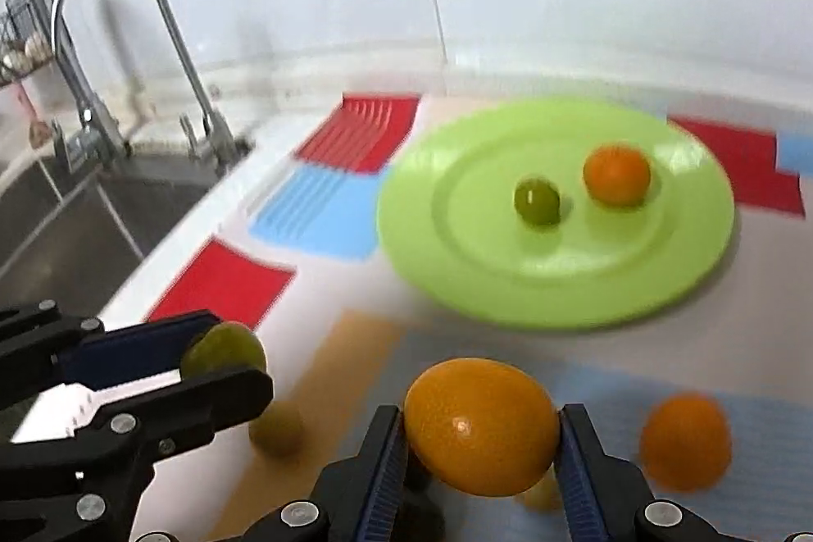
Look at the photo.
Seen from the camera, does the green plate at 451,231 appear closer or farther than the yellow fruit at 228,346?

farther

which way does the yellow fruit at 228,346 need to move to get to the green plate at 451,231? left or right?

right

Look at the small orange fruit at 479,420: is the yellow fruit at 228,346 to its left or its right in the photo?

left

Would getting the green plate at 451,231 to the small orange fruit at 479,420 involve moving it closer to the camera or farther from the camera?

closer

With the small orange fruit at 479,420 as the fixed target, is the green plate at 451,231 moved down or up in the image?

down

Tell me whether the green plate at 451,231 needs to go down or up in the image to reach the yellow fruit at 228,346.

down

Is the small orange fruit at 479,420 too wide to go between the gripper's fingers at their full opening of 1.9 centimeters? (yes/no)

yes

